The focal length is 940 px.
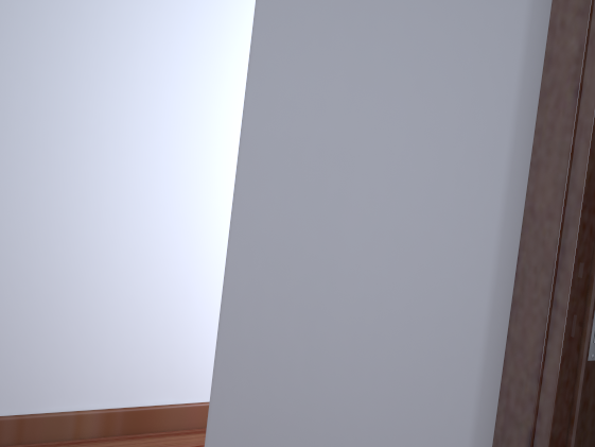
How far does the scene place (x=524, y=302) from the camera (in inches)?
43.3

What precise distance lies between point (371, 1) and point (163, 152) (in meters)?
2.45

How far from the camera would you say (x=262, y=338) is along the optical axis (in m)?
1.63

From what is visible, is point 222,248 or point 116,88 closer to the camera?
point 116,88

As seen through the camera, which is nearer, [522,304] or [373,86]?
[522,304]

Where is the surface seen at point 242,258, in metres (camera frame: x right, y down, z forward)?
(-0.10, 0.06, 1.69)

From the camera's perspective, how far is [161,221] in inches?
151

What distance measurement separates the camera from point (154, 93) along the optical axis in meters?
3.74

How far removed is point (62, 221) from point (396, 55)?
2440 mm

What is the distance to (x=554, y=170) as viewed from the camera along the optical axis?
1.08 metres

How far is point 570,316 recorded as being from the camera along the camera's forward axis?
1.06 metres

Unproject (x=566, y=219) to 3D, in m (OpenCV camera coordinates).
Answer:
(0.31, 0.00, 1.06)

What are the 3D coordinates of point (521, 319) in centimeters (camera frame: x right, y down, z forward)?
(26, 11, 110)

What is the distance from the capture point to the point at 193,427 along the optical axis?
401cm

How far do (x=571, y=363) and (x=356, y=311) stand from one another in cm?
42

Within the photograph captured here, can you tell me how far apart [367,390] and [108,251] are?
2467 millimetres

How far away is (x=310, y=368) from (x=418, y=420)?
26cm

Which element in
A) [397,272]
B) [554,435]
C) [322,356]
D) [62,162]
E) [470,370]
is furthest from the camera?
[62,162]

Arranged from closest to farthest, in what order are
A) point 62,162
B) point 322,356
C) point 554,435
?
point 554,435
point 322,356
point 62,162

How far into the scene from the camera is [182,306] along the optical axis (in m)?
3.94

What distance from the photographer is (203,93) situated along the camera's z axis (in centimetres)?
387

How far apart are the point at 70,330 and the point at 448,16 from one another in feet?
8.81

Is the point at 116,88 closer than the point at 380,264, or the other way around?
the point at 380,264
